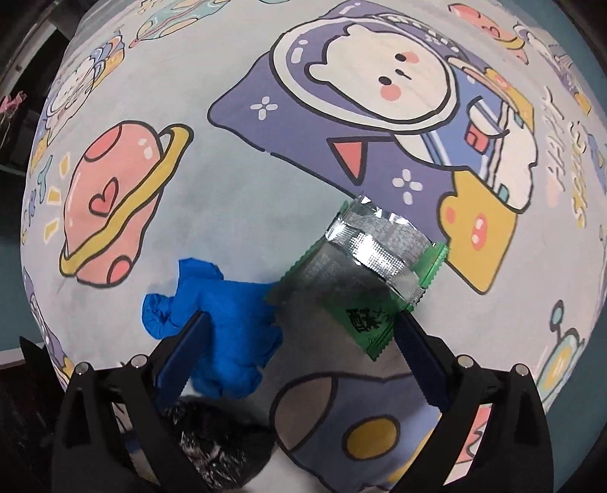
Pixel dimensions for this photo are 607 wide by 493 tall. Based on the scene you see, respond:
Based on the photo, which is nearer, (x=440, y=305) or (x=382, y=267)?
(x=382, y=267)

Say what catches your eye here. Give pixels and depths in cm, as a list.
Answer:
- crumpled blue glove [224,326]: 10.1 cm

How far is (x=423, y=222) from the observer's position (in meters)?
0.131

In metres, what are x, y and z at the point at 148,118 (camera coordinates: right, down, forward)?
(-0.135, -0.112, 0.148)

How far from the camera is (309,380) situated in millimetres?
127

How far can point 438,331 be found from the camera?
0.411 feet

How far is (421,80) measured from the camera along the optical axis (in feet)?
0.453

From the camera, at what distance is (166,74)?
0.501 ft

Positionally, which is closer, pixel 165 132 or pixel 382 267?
pixel 382 267

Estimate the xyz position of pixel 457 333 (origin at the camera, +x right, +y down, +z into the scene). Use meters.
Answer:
(0.103, 0.058, 0.124)

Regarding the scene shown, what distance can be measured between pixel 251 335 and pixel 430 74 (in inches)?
9.28

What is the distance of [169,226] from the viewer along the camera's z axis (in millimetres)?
137

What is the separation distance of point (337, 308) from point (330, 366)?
0.041 m

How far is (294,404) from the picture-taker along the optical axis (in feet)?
0.412

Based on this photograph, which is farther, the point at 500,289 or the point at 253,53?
the point at 253,53

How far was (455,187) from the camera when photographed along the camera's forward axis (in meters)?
0.131

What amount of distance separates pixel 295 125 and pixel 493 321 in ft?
0.649
